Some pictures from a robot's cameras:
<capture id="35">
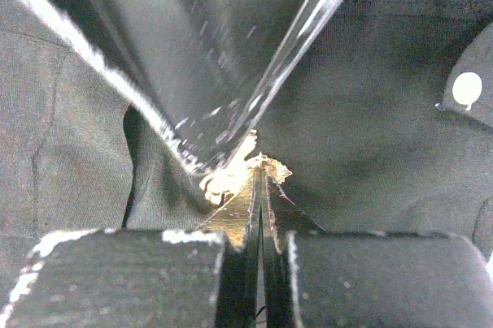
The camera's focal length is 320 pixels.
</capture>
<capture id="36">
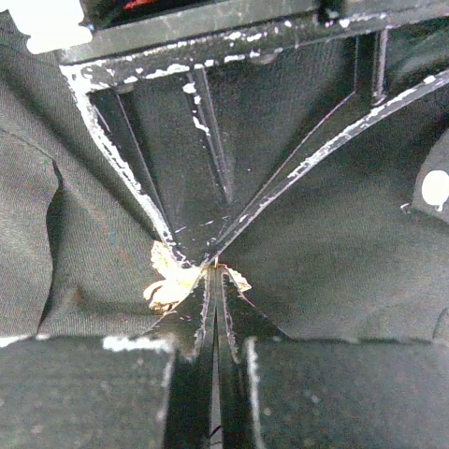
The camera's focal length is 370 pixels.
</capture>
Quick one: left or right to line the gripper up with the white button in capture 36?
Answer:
Right.
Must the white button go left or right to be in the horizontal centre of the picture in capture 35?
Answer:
Left.
